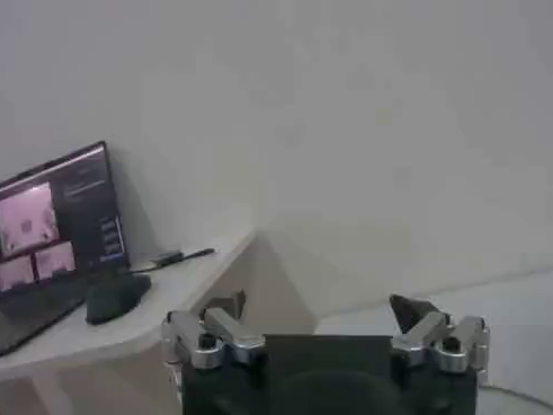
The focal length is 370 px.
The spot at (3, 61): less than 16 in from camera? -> nope
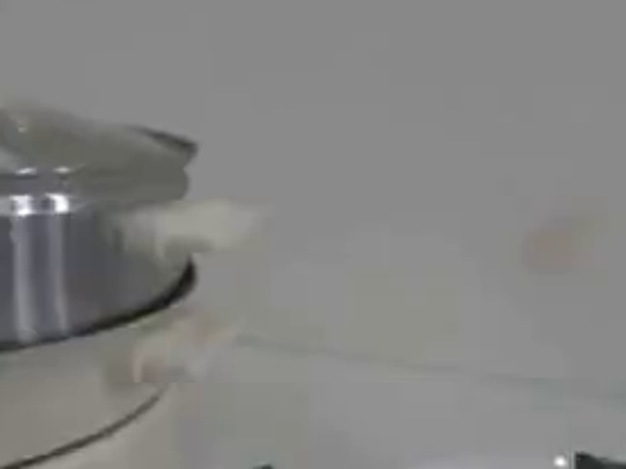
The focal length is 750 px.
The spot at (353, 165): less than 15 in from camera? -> nope
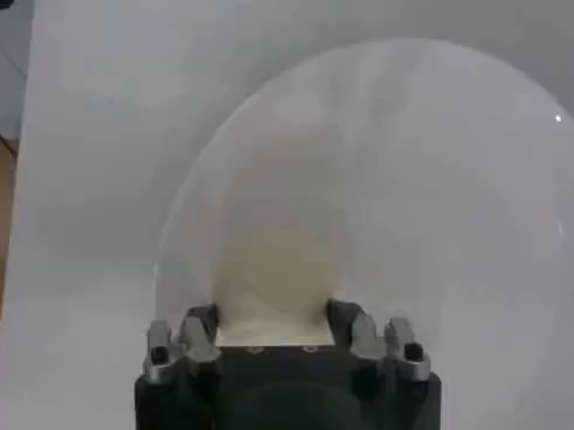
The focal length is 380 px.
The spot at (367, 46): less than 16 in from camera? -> yep
